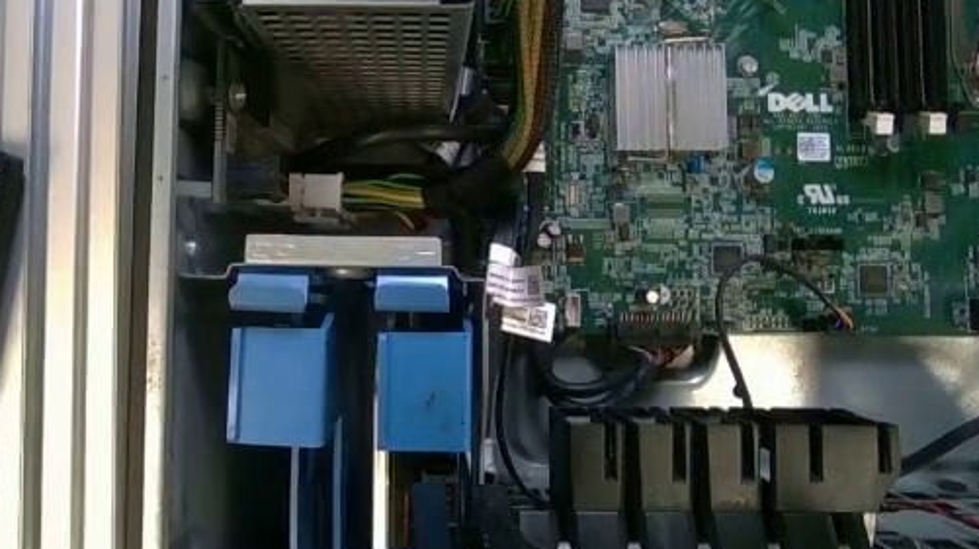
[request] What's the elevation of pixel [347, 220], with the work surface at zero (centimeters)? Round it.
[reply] 10 cm
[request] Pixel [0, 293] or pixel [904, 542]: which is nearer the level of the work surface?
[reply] pixel [0, 293]
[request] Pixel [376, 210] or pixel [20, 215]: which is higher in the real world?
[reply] pixel [376, 210]
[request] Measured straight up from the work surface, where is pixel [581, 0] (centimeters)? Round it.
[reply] 2 cm
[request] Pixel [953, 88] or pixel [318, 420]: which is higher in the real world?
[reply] pixel [318, 420]
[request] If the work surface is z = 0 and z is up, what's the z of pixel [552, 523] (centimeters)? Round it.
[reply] 9 cm
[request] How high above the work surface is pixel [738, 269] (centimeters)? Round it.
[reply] 2 cm
